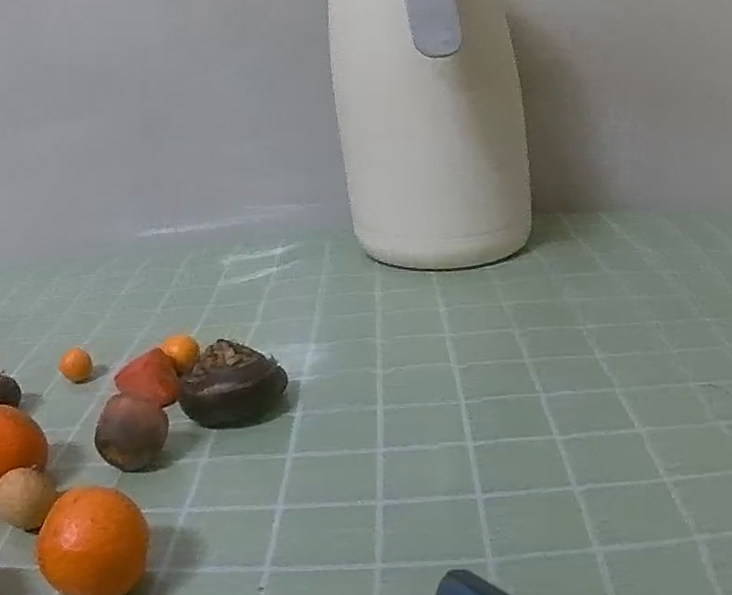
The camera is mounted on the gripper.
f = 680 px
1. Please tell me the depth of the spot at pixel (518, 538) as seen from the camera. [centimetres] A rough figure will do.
22
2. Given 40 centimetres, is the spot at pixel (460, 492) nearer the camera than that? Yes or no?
Yes.
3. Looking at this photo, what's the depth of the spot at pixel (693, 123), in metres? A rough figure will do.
0.53
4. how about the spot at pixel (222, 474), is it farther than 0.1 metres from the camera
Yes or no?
Yes.
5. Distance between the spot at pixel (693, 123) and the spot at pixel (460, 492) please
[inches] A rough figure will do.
17
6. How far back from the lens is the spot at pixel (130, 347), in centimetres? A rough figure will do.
39
